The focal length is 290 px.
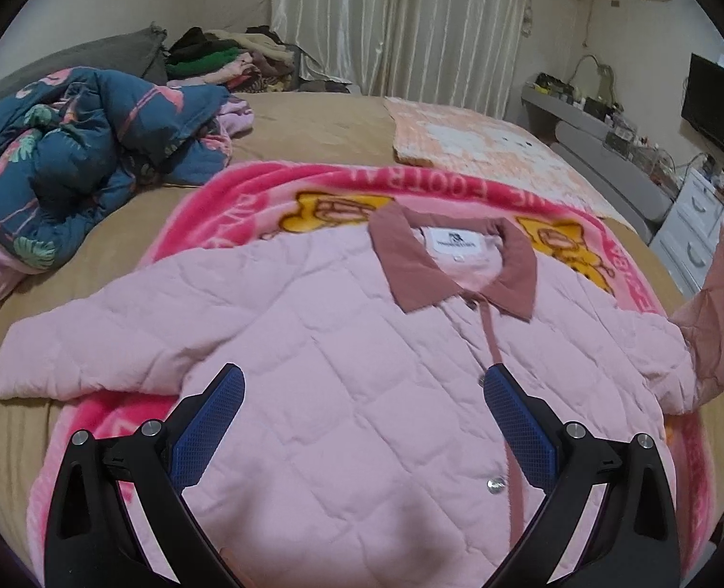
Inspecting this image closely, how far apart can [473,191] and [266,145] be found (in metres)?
0.537

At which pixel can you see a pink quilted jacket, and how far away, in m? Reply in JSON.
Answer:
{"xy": [362, 346], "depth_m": 0.265}

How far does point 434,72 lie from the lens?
6.221 ft

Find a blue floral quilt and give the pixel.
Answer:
[77, 142]

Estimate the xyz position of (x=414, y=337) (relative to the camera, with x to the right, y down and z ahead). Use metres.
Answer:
(0.051, 0.042, 0.277)

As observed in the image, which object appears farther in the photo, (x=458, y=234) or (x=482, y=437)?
(x=458, y=234)

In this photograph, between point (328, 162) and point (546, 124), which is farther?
point (546, 124)

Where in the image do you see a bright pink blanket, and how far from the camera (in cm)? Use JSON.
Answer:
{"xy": [248, 199], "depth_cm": 44.1}

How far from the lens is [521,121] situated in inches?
85.03

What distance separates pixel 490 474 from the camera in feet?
0.613

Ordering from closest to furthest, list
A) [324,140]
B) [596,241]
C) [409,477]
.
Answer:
[409,477], [596,241], [324,140]

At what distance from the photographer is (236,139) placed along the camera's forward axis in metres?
0.720

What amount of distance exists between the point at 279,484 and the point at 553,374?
277 millimetres

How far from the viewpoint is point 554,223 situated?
19.25 inches

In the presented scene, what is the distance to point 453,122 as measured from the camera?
102.3cm

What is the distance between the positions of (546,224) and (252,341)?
1.813 feet

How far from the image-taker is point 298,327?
0.884 feet

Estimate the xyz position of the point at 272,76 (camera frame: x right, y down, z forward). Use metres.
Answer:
(-0.643, -1.552, 1.595)

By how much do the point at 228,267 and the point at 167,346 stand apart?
11.8 centimetres

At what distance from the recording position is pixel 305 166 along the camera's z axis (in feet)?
1.671

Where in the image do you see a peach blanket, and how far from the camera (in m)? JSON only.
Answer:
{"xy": [481, 137], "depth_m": 0.903}

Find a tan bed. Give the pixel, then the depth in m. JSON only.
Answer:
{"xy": [315, 123], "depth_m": 0.834}
